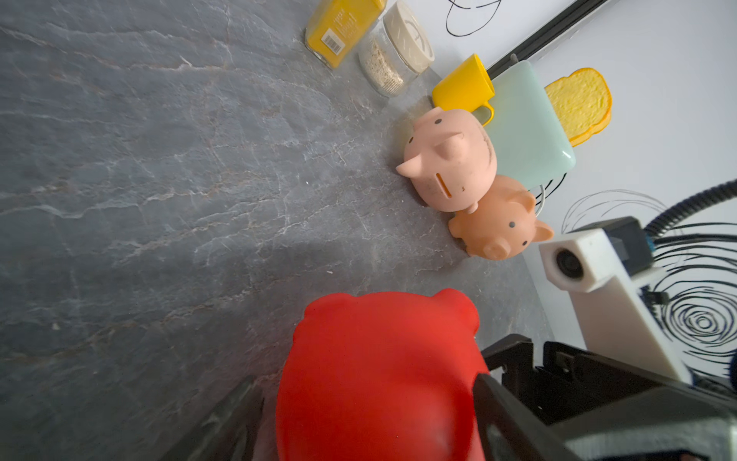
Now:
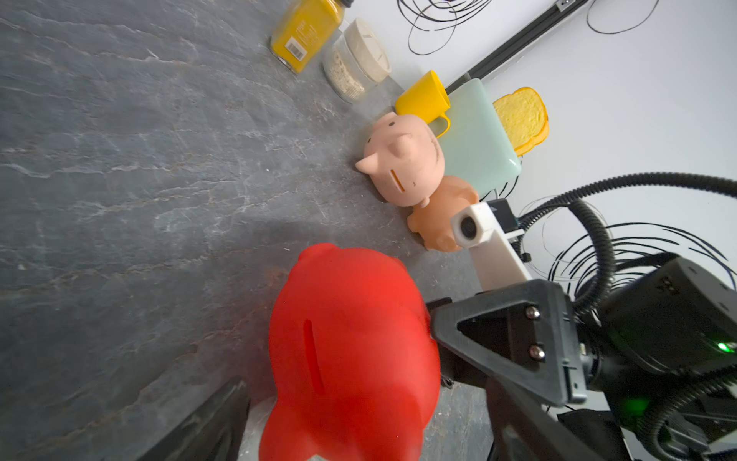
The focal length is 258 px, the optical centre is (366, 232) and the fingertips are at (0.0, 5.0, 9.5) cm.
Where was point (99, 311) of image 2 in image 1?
[139, 369]
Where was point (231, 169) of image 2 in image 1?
[270, 185]
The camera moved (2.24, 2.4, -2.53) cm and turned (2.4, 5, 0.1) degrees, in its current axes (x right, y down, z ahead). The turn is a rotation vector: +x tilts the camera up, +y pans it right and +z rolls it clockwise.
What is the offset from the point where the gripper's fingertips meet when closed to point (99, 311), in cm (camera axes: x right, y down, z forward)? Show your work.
In image 1: (139, 369)
Lens distortion: small
Corrected for the turn = (139, 369) rotated by (-2.4, -5, -0.1) degrees = (89, 397)
Disparity in y = 397 − 311 = 86 px
Pixels from centre = 397 − 232 = 165 px
Depth = (focal length × move down − pixels from centre × move ahead) ÷ disparity = (258 × 2.4 − 165 × (-2.53)) ÷ 86 = (619.2 − (-417.45)) ÷ 86 = 1036.65 ÷ 86 = 12.1 cm
Right of the camera ≈ -12.6 cm
Down from the camera ≈ 3.4 cm
Offset = (right, down, depth) − fingertips = (-12.6, 3.4, 12.1) − (0.0, 5.0, 9.5) = (-12.6, -1.6, 2.6) cm
Between the fingers? no
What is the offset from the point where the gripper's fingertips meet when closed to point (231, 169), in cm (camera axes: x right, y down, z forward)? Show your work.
In image 1: (270, 185)
Lens distortion: small
Corrected for the turn = (270, 185) rotated by (-2.4, -5, -0.1) degrees = (244, 195)
Disparity in y = 195 − 169 = 26 px
Pixels from centre = 195 − 232 = -37 px
Depth = (focal length × move down − pixels from centre × move ahead) ÷ disparity = (258 × 2.4 − (-37) × (-2.53)) ÷ 26 = (619.2 − 93.61) ÷ 26 = 525.59 ÷ 26 = 20.2 cm
Right of the camera ≈ -10.5 cm
Down from the camera ≈ -4.7 cm
Offset = (right, down, depth) − fingertips = (-10.5, -4.7, 20.2) − (0.0, 5.0, 9.5) = (-10.5, -9.7, 10.7) cm
Between the fingers? no
